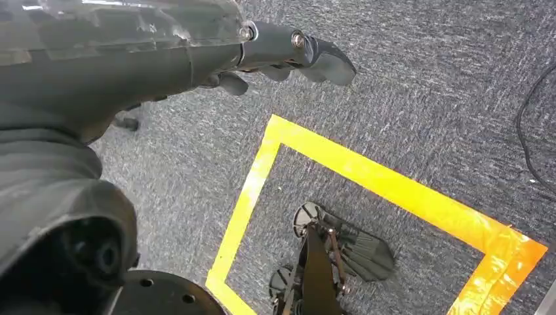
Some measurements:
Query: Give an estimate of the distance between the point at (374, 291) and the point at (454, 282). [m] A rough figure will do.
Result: 0.15 m
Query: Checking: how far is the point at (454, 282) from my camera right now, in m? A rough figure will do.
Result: 0.50 m
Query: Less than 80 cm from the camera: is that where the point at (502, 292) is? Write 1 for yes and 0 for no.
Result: 1
